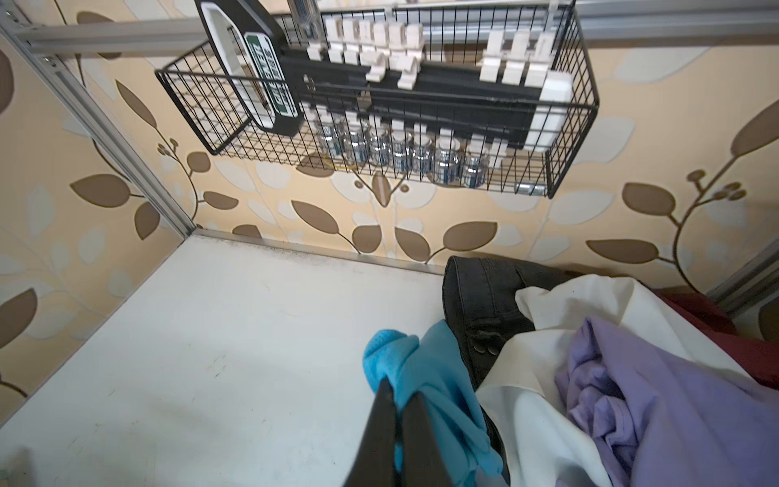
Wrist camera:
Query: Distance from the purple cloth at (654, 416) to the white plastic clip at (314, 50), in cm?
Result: Roughly 44.9 centimetres.
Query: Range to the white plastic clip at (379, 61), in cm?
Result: Roughly 20.7 centimetres.
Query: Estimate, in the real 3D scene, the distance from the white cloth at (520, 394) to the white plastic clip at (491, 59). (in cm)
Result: Roughly 34.0 centimetres.
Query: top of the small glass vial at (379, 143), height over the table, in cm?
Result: Roughly 36.4 centimetres.
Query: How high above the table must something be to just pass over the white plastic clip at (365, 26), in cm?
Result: Roughly 43.3 centimetres.
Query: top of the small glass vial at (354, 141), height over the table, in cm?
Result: Roughly 36.7 centimetres.
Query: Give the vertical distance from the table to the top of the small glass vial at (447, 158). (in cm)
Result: Roughly 36.1 centimetres.
